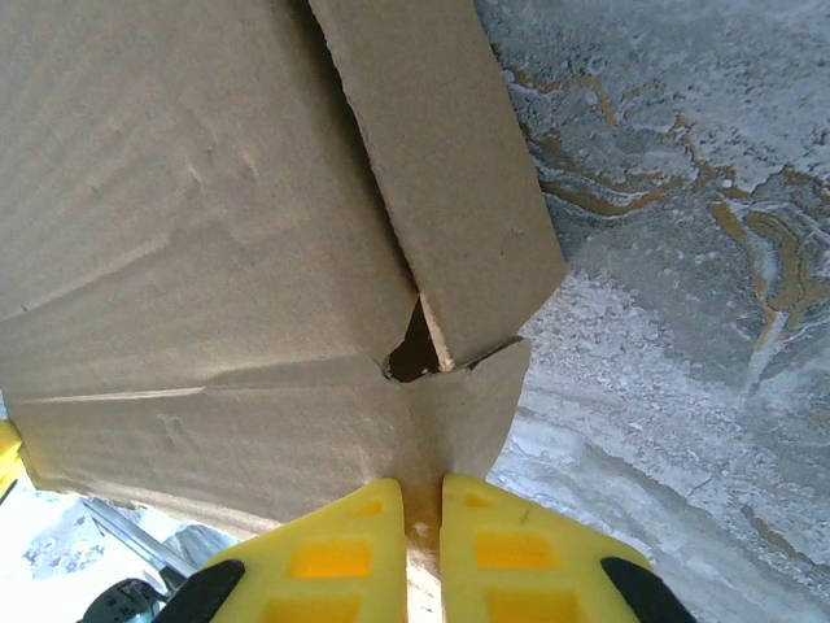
The gripper tips — how far from the box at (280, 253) (millimeters)? Leave out the unit.
Answer: 55
